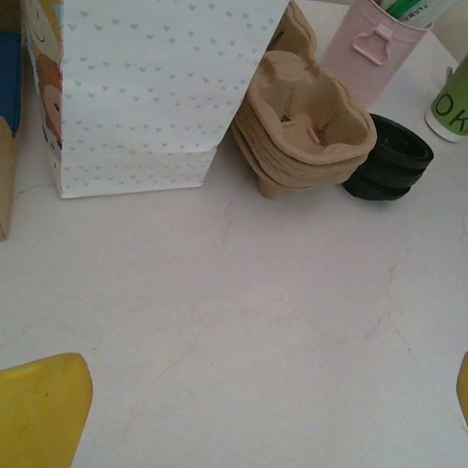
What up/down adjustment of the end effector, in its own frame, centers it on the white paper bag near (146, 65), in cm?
up 5.6

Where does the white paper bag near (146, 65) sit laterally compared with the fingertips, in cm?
left 7.1

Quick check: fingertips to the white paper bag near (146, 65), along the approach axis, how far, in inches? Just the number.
6.7

